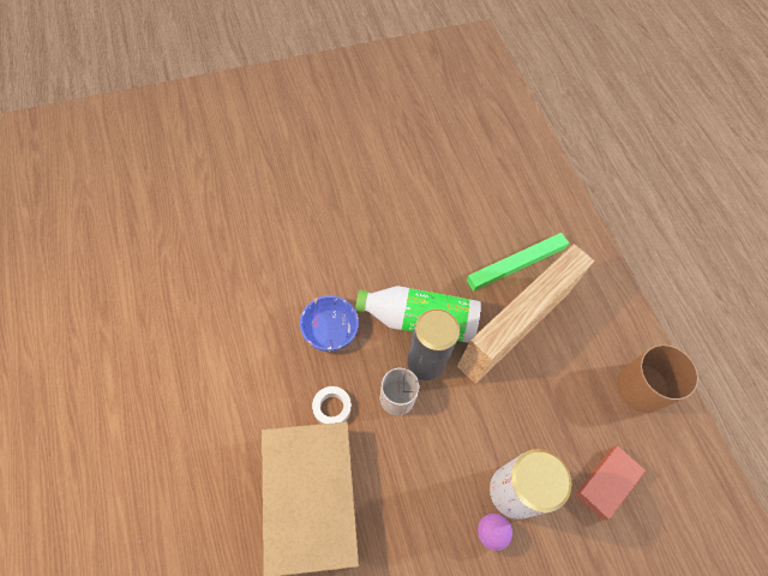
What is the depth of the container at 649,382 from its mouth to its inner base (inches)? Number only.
2.9
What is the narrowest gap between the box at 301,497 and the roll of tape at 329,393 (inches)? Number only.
0.3
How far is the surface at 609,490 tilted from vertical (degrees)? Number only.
90
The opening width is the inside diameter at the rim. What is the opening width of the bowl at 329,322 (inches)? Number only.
2.9
